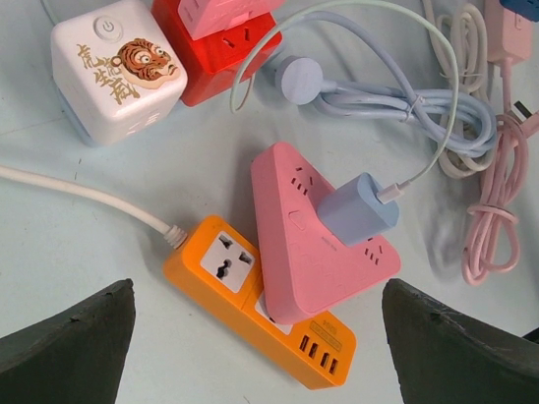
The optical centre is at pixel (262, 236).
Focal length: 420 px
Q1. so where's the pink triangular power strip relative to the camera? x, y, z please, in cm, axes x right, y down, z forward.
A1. [4.0, 2.4, 29.9]

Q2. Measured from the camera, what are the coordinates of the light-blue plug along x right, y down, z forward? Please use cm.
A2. [6.4, -1.6, 29.9]

